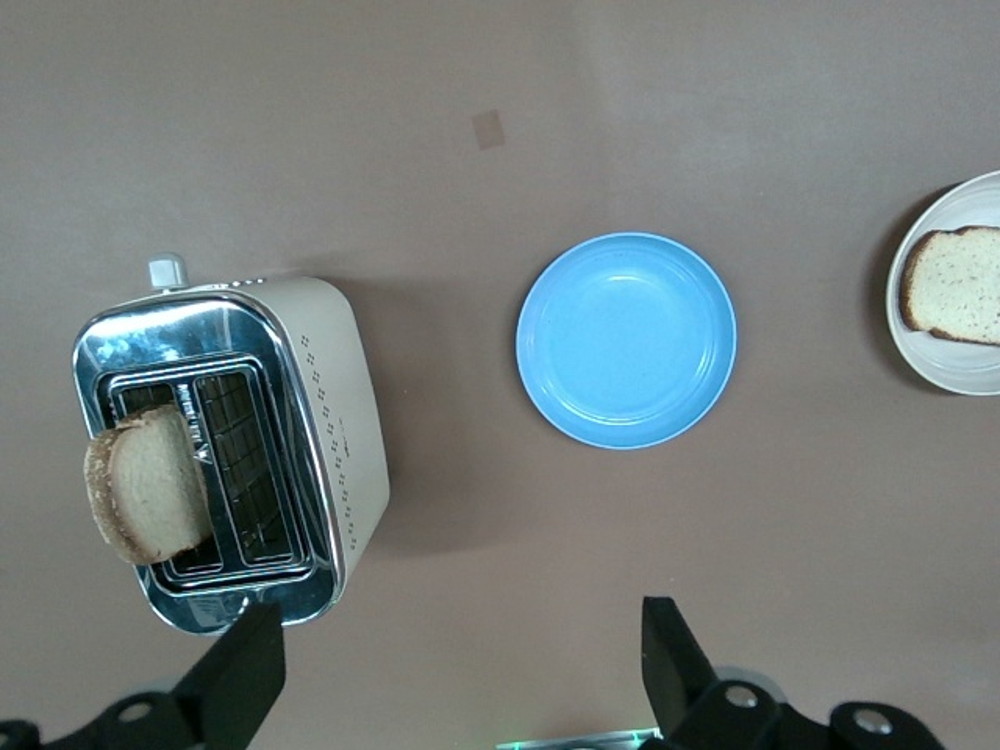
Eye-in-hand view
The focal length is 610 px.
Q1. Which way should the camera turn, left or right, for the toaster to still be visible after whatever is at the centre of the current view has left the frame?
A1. left

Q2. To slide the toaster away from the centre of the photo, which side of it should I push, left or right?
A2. right

